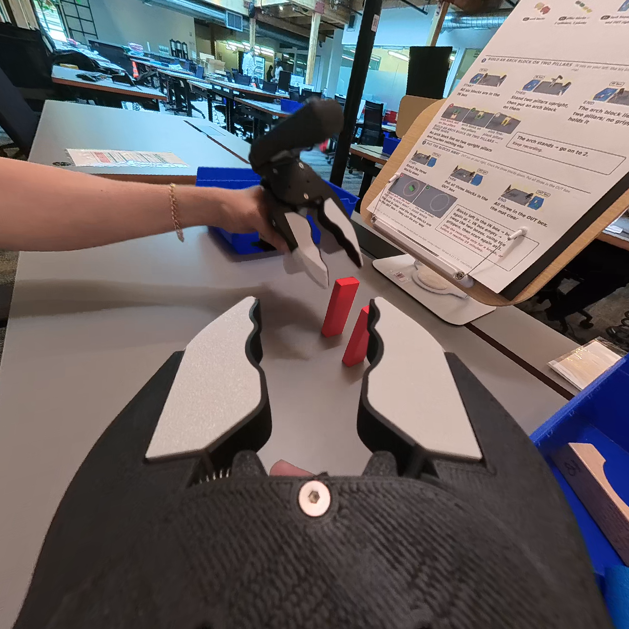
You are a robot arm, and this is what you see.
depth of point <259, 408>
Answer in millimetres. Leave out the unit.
72

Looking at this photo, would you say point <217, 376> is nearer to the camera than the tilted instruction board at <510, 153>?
Yes.

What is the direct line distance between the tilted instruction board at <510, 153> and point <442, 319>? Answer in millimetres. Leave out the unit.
257

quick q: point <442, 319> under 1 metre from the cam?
Yes.

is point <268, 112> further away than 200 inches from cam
No.

